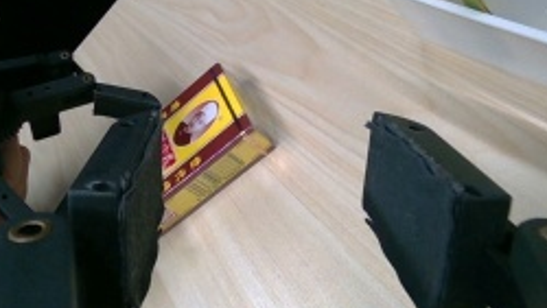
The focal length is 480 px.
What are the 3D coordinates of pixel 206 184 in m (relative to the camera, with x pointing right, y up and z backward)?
(-0.035, -0.016, -0.250)

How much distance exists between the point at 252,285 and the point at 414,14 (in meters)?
0.137

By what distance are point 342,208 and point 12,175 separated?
19.4 cm

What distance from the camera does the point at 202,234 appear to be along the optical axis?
0.253 metres

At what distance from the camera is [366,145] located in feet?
0.731

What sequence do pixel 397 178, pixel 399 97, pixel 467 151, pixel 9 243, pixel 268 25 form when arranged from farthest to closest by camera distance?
pixel 268 25 > pixel 399 97 > pixel 467 151 > pixel 397 178 > pixel 9 243

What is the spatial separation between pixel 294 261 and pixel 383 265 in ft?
0.133

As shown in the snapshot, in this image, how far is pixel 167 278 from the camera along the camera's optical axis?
0.253 metres

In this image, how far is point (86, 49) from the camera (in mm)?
434

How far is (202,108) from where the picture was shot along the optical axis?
25.8cm

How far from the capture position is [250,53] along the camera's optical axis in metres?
0.294

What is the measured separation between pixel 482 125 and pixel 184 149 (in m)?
0.141

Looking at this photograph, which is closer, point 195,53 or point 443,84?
point 443,84

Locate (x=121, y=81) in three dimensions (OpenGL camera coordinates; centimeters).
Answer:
(-12.3, 5.8, -37.0)

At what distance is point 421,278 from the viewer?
84 millimetres

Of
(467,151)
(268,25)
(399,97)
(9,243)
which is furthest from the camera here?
(268,25)

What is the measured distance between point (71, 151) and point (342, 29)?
23.5 cm

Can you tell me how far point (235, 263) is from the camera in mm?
235

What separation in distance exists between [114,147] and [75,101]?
20.8cm

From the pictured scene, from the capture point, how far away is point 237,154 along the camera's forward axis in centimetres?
24.2

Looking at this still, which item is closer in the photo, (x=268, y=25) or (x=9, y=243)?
(x=9, y=243)

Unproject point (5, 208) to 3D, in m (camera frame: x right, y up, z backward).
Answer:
(-0.132, -0.027, -0.224)
